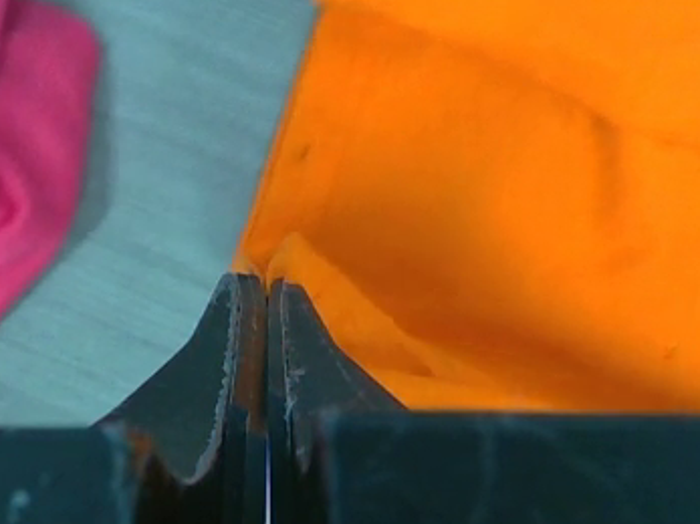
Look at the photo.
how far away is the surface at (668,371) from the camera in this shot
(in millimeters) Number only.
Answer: 251
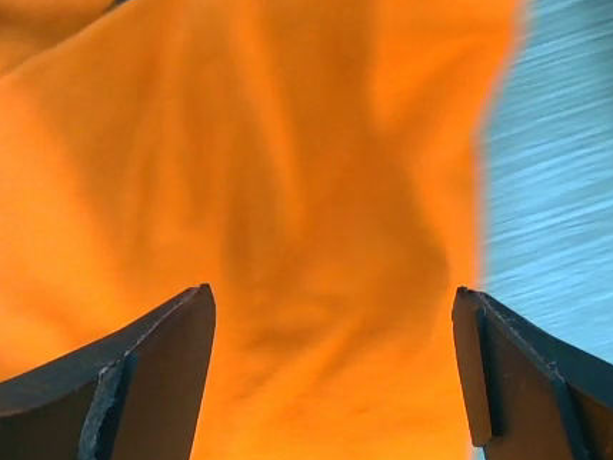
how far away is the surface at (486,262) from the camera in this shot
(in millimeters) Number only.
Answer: 183
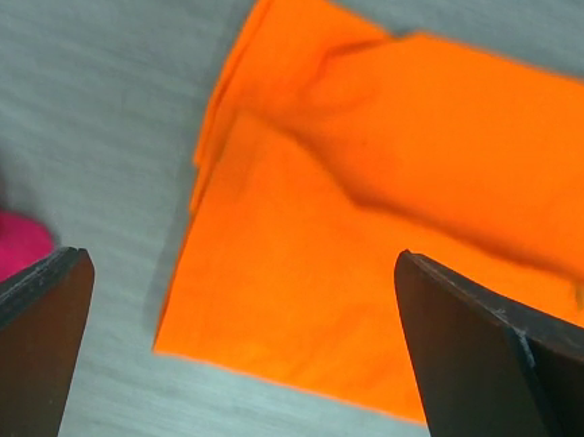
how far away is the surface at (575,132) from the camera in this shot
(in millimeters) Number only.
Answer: 266
